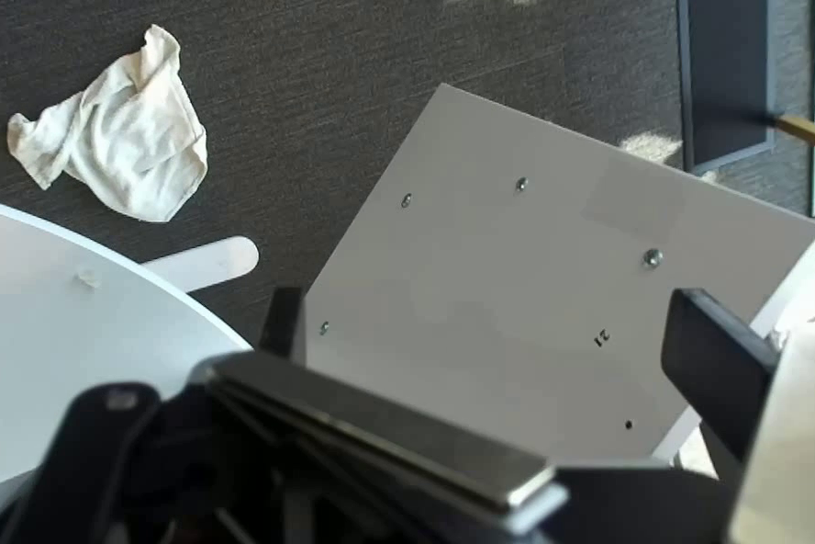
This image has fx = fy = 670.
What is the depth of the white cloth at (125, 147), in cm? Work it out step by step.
Real size ≈ 27.0 cm
Opposite edges: (87, 87), (171, 217)
Size in pixels = sqrt((171 - 87)^2 + (217 - 87)^2) = 155 px
Distance = focal length * real size / size in pixels = 670 * 27.0 / 155 = 116.7 cm
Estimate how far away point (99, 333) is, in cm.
51.1
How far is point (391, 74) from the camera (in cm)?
131.3
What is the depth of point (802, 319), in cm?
103.0
